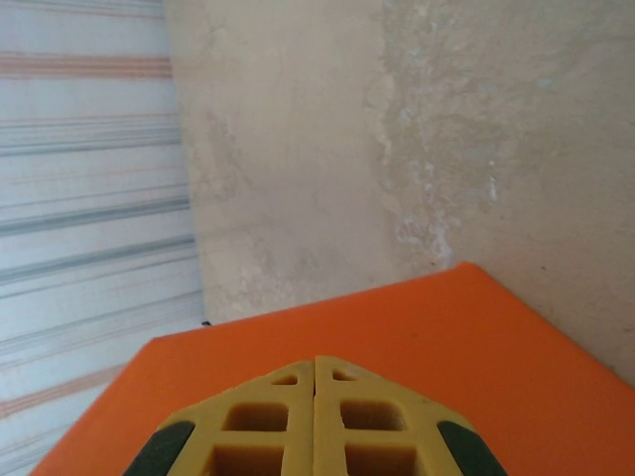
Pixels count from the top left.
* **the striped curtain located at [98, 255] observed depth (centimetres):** 65.0
